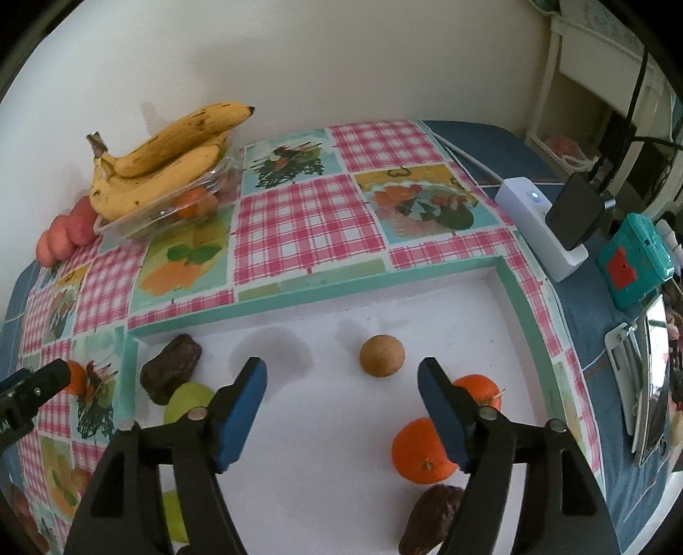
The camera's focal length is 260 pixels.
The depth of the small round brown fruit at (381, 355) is 14.4 cm.
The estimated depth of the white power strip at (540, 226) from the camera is 18.5 cm.
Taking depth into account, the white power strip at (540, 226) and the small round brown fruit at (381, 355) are 19.4 cm apart.
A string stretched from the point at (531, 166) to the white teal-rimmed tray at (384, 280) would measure 33.4 cm.
